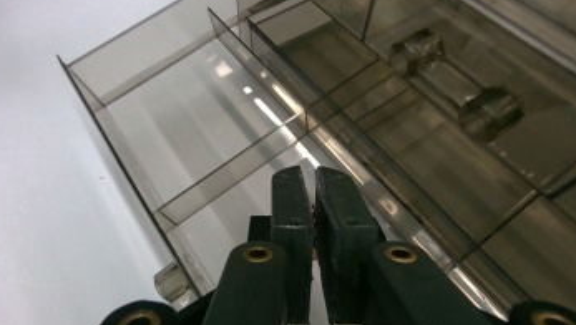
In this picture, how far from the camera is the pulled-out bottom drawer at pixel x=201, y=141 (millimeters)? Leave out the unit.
188

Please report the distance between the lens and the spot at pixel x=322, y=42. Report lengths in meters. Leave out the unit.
0.22

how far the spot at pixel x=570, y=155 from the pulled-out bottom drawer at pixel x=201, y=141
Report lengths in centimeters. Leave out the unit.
15

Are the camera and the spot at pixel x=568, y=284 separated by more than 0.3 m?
No.

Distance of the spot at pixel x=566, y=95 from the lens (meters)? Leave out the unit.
0.08

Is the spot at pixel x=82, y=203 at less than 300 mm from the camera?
Yes.

